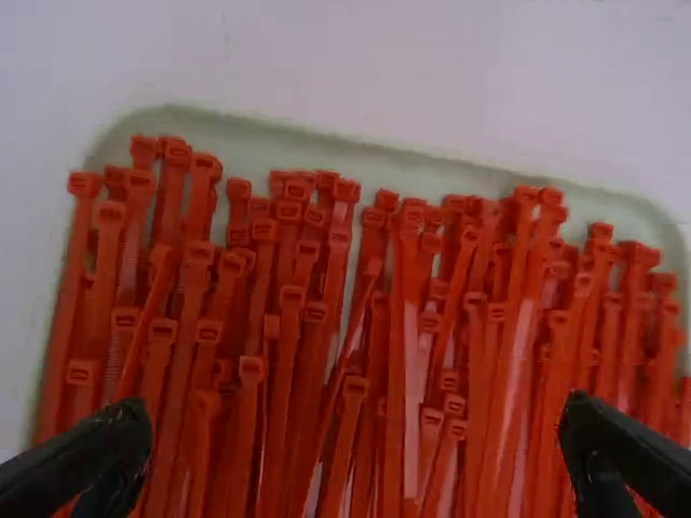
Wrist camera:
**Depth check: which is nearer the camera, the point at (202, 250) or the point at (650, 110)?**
The point at (202, 250)

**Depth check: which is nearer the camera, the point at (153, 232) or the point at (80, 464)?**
The point at (80, 464)

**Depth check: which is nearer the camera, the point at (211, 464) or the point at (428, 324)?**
The point at (211, 464)

